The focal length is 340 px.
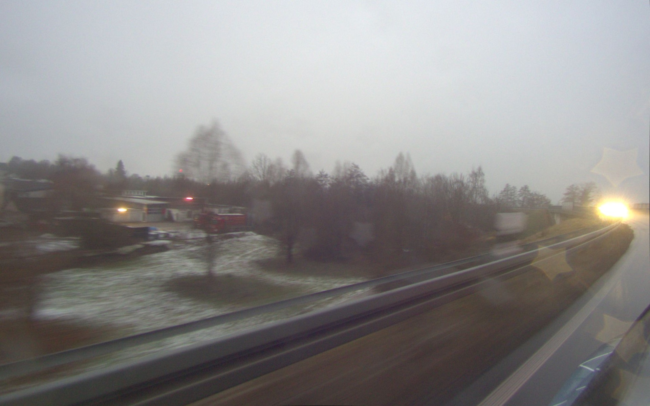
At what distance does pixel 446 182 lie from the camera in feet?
182

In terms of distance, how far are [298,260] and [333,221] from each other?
7.61 meters

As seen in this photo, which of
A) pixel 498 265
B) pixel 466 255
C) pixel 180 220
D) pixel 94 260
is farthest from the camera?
pixel 94 260

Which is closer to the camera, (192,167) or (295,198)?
(192,167)

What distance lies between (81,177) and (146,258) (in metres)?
12.6

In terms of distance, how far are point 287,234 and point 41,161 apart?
27671 mm

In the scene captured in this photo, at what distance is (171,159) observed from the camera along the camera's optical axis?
107 ft

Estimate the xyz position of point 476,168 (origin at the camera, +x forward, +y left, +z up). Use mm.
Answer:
(54032, -25100, 4657)

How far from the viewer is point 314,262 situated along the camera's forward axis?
49.2m

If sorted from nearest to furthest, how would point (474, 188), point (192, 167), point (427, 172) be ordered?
point (192, 167) → point (474, 188) → point (427, 172)

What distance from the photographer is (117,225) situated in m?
40.6

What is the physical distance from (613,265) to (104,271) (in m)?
41.3

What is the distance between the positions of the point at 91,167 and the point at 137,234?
11119 mm

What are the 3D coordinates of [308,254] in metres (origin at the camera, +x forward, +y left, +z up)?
(50.66, 1.84, -8.11)

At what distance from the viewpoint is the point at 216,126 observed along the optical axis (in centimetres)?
3421

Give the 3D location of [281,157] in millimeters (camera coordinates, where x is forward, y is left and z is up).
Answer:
(47742, 5605, 5757)

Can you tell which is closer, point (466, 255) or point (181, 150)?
point (466, 255)

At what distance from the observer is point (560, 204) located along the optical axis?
78.2 metres

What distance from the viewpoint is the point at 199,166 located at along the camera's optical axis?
1324 inches

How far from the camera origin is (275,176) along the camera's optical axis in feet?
155

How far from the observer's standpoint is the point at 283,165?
4462cm

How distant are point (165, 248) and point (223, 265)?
11.8m

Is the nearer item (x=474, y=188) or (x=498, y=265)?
(x=498, y=265)
